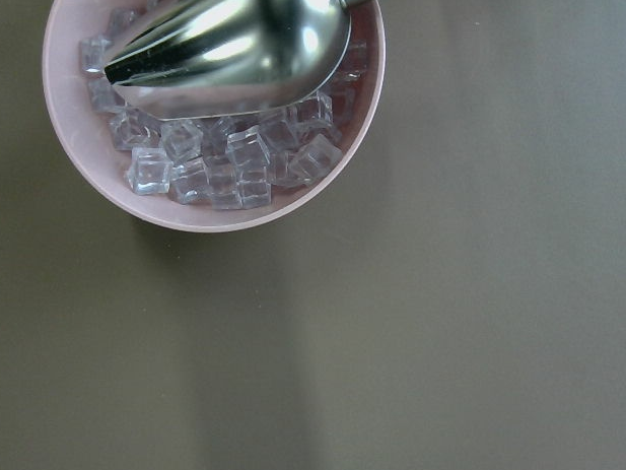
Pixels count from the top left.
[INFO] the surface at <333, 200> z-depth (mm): 363
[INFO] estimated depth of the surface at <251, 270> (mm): 367
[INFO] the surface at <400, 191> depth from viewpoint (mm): 359
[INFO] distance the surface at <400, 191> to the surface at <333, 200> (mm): 52
